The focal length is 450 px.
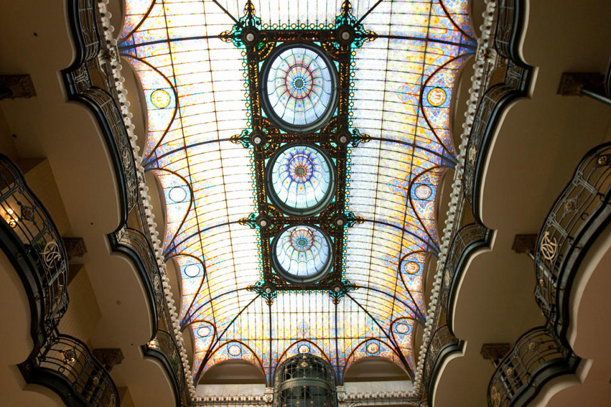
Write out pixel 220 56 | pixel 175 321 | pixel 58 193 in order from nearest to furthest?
1. pixel 58 193
2. pixel 220 56
3. pixel 175 321

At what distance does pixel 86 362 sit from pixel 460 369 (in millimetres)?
12963

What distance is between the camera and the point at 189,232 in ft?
64.1

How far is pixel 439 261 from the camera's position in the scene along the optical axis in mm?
16656

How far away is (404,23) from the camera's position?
1505cm

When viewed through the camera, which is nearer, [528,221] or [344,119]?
[528,221]

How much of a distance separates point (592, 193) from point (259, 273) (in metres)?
15.6

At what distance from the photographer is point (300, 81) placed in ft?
55.5

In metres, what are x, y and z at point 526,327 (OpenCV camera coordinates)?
(7.94, 4.44, 16.08)

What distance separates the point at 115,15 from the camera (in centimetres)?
1369

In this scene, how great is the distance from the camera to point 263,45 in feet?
51.2

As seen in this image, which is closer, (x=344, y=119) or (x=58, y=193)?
(x=58, y=193)

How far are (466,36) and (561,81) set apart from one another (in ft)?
14.7

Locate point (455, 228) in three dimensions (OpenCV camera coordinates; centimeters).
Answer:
(529, 89, 1581)

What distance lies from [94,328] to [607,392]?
15.8 metres

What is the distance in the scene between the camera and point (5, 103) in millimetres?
11141

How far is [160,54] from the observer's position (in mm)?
15125

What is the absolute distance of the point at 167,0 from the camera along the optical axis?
14.4 m

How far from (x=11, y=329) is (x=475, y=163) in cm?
1234

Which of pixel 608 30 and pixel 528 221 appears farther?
pixel 528 221

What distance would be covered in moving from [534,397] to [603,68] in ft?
27.2

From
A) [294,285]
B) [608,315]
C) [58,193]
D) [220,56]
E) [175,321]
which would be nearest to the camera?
[608,315]

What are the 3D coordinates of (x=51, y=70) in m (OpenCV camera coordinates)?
(-6.01, -3.14, 10.61)
